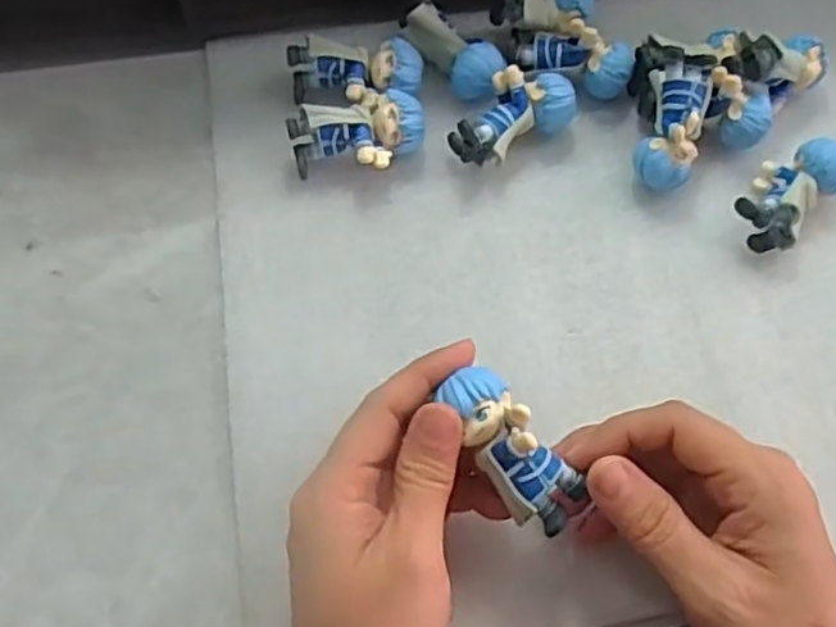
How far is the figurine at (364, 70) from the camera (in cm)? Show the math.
Edges: (291, 70), (422, 59)
True size ≈ 6.4 cm
Size in the image = √((422 - 291)² + (70 - 59)²) = 131 px
Focal length ≈ 810 px
Depth = focal length × true size / size in the image = 810 × 6.4 / 131 = 39.6 cm
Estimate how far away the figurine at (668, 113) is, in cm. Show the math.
Edges: (680, 42), (648, 190)
True size ≈ 7.2 cm
Size in the image = √((680 - 648)² + (190 - 42)²) = 151 px
Depth = focal length × true size / size in the image = 810 × 7.2 / 151 = 38.6 cm
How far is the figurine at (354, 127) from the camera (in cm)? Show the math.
Edges: (288, 137), (424, 120)
True size ≈ 6.4 cm
Size in the image = √((424 - 288)² + (137 - 120)²) = 137 px
Depth = focal length × true size / size in the image = 810 × 6.4 / 137 = 37.8 cm
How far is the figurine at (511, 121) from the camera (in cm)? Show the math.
Edges: (447, 143), (571, 82)
True size ≈ 6.6 cm
Size in the image = √((571 - 447)² + (143 - 82)²) = 138 px
Depth = focal length × true size / size in the image = 810 × 6.6 / 138 = 38.7 cm
